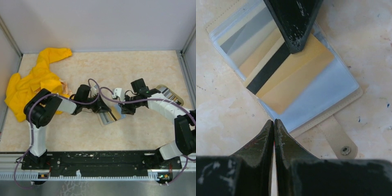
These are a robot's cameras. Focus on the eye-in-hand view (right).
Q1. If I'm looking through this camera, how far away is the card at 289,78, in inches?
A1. Depth: 7.4 in.

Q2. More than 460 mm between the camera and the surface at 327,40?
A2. No.

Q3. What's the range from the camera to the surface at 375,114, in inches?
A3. Roughly 8.0 in from the viewpoint.

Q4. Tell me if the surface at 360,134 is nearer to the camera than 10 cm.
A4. No.

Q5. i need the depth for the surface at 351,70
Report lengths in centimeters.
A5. 19.6 cm from the camera.

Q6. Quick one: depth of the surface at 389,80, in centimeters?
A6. It's roughly 19.7 cm from the lens.

